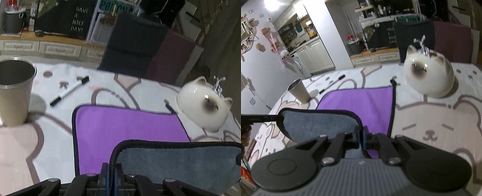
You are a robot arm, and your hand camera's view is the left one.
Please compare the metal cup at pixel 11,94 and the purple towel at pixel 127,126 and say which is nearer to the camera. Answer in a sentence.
The metal cup is in front.
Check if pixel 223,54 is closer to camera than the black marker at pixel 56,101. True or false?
false
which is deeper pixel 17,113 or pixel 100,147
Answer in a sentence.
The more distant is pixel 100,147.
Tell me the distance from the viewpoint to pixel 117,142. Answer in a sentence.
Its depth is about 0.326 m.
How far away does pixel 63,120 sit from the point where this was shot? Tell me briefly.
Roughly 0.326 m.
